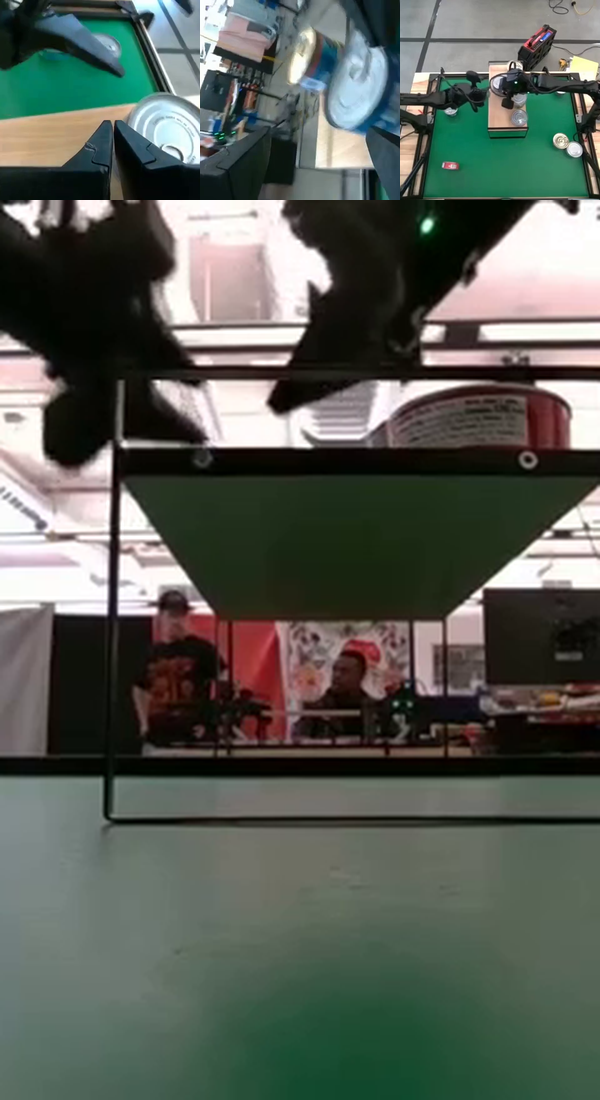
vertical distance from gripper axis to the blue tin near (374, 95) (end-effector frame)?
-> up: 0.5 inches
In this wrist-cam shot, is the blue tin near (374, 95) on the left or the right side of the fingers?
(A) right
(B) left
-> (A) right
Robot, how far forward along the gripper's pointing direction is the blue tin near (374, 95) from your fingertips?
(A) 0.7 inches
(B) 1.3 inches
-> (B) 1.3 inches
